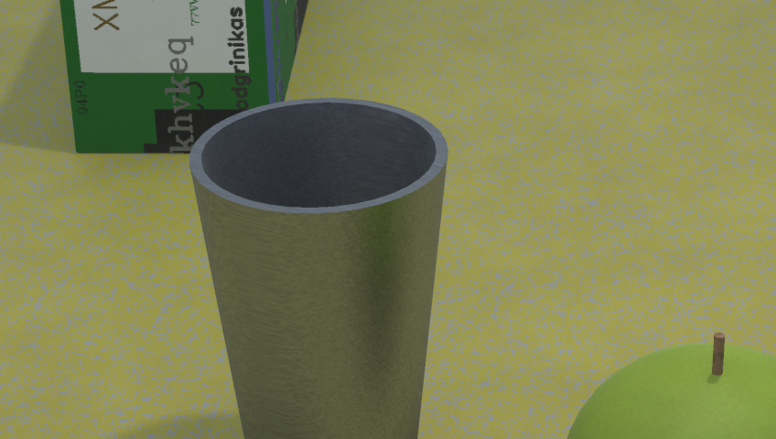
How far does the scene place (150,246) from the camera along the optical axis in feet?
2.226

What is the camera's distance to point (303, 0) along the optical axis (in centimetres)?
84.0

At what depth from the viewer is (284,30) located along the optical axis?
30.36 inches

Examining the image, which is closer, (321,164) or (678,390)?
(678,390)

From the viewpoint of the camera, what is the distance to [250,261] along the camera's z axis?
51.2 cm

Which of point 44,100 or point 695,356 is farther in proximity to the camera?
point 44,100

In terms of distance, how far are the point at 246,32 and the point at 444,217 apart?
96 millimetres

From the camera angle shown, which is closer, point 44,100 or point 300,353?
point 300,353

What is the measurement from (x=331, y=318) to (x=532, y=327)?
0.412 feet

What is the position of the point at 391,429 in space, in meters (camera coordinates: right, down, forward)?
(0.001, 0.055, 0.545)

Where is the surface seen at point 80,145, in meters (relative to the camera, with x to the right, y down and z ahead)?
(-0.110, -0.026, 0.739)

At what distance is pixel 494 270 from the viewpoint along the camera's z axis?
25.95 inches

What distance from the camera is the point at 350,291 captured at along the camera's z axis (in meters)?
0.513

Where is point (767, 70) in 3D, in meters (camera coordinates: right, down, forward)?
(0.145, -0.057, 0.789)

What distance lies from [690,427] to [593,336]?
15.6cm

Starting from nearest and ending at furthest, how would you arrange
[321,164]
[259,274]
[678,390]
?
[678,390] < [259,274] < [321,164]

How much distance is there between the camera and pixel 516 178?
28.14 inches

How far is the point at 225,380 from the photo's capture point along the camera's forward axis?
605 mm

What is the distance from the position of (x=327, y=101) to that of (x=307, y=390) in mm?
80

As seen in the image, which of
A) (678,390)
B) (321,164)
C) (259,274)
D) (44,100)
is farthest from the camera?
(44,100)

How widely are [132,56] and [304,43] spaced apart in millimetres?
117

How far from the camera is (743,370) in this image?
480 millimetres

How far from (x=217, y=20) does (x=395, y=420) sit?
21.6 centimetres
